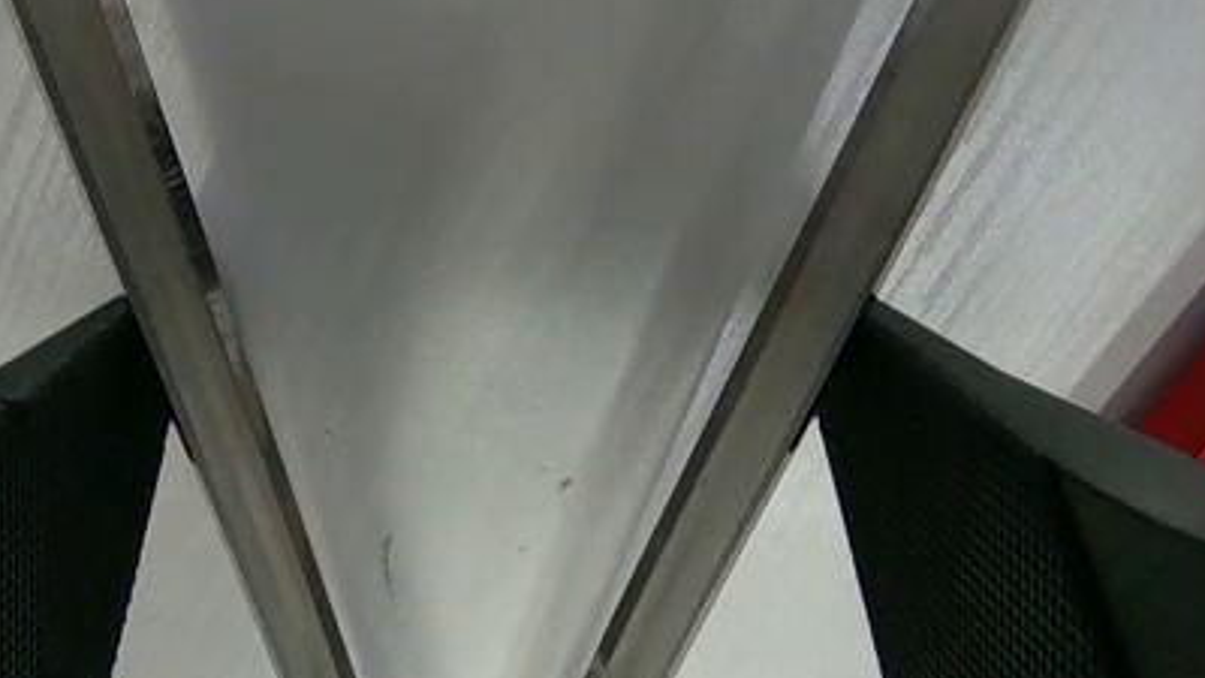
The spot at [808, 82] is 0.000 metres above the table.
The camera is 0.131 metres above the table.
